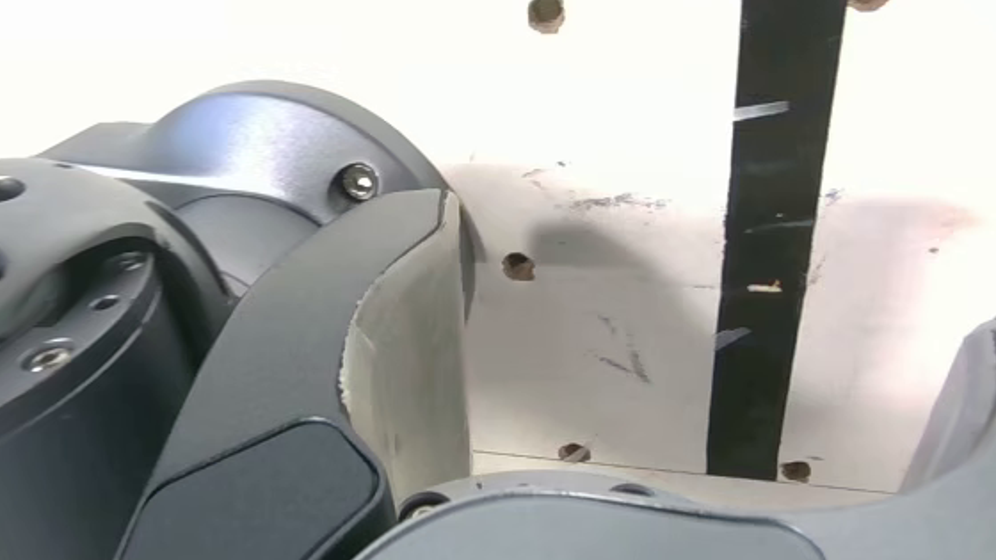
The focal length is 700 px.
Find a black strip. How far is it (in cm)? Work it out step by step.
Position in the image: (781, 200)
Edge pixels: (728, 197), (816, 210)
Apparent size = sqrt((816 - 728)^2 + (210 - 197)^2) = 89 px
True size ≈ 2.0 cm
Distance from the camera = focal length * true size / apparent size = 700 * 2.0 / 89 = 15.7 cm
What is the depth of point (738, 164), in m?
0.162
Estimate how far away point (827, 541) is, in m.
0.057
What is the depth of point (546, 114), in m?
0.167
